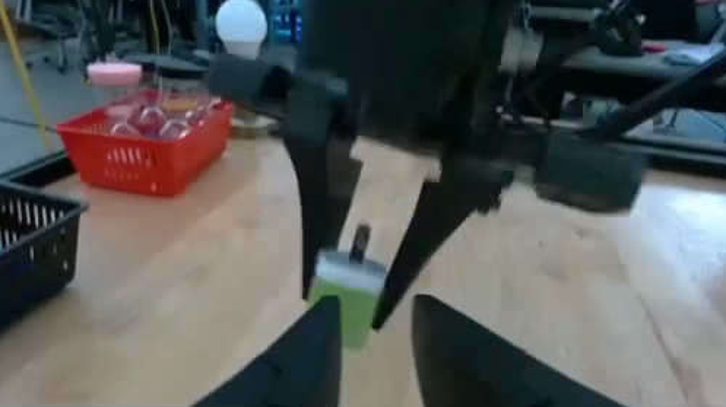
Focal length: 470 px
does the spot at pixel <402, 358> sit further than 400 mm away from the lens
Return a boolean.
False
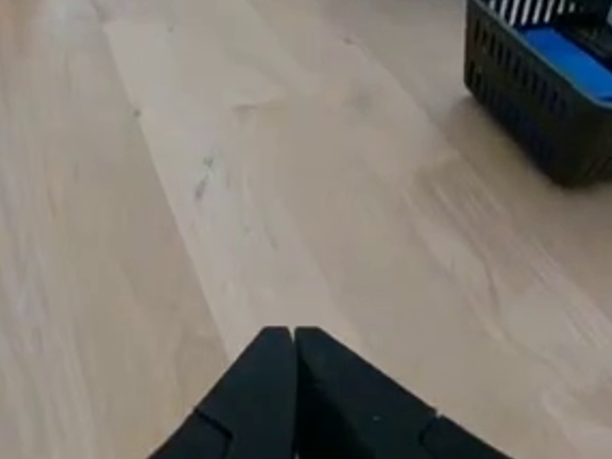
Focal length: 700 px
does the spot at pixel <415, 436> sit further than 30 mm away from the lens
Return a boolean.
True
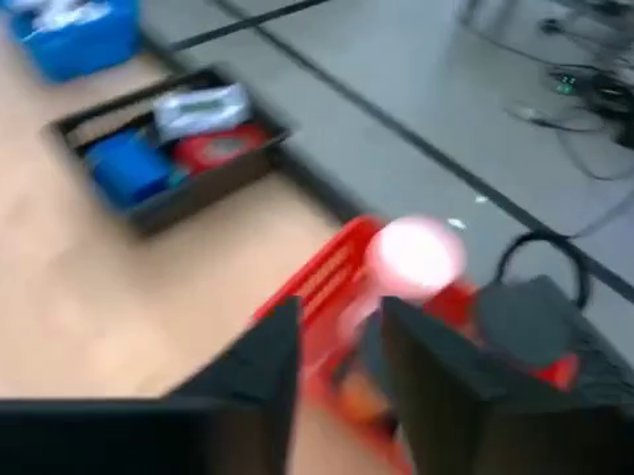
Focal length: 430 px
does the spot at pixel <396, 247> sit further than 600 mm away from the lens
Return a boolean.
False
